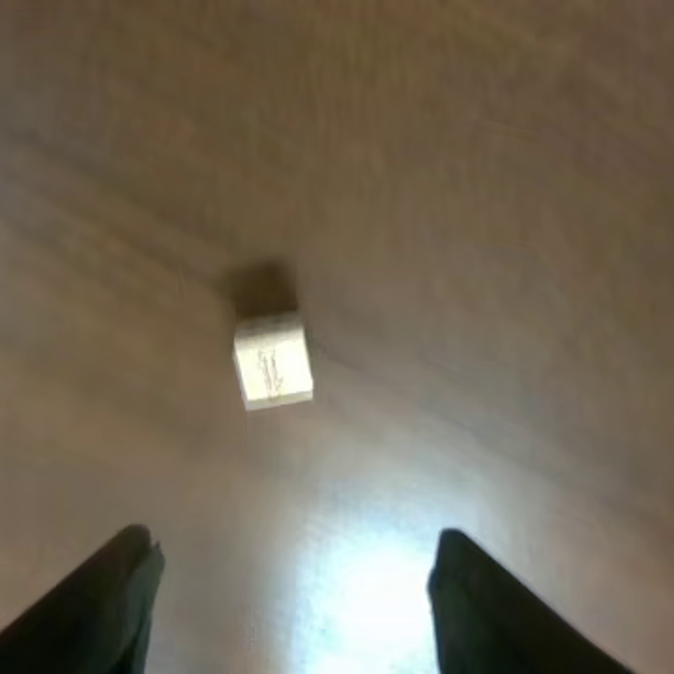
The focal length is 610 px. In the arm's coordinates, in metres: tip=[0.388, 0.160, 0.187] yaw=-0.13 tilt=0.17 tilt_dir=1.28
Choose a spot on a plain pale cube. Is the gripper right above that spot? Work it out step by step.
Plain pale cube: pixel (268, 339)
Going straight down, the gripper lands at: (281, 302)
Gap right in the picture ≈ -0.006 m
Gap up in the picture ≈ -0.010 m
Picture right, in the arm's axes = (cos(yaw), sin(yaw)) = (cos(-0.13), sin(-0.13)) = (0.992, -0.130)
Picture up, in the arm's axes = (-sin(yaw), cos(yaw)) = (0.130, 0.992)
Move = gap right * picture right + gap up * picture up = -0.006 * (0.992, -0.130) + (-0.010) * (0.130, 0.992) = (-0.007, -0.009) m
Target = tip + move = (0.388, 0.160) + (-0.007, -0.009) = (0.381, 0.151) m
Length of the move = sqrt((-0.007)^2 + (-0.009)^2) = 0.011 m
Lined up (within 0.02 m)? 0.011 < 0.02, so yes
